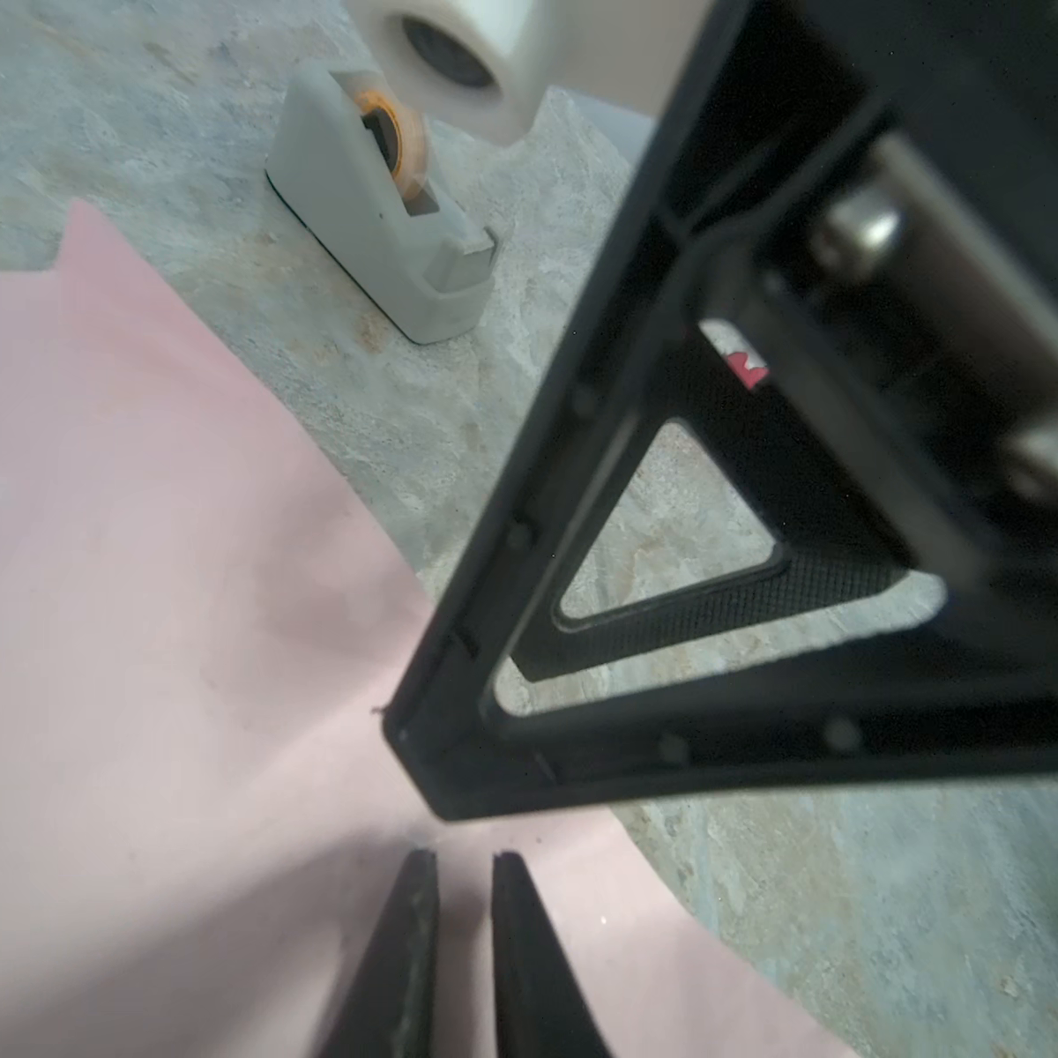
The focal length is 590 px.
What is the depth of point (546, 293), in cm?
34.2
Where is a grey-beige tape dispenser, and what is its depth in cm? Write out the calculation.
Location: (396, 248)
Edge pixels: (328, 251), (428, 161)
Span in the image = sqrt((428 - 328)**2 + (251 - 161)**2) = 135 px
Actual span ~ 5.7 cm
Distance from the camera = focal length * actual span / span in the image = 590 * 5.7 / 135 = 24.9 cm
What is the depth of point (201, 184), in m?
0.258
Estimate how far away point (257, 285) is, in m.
0.244
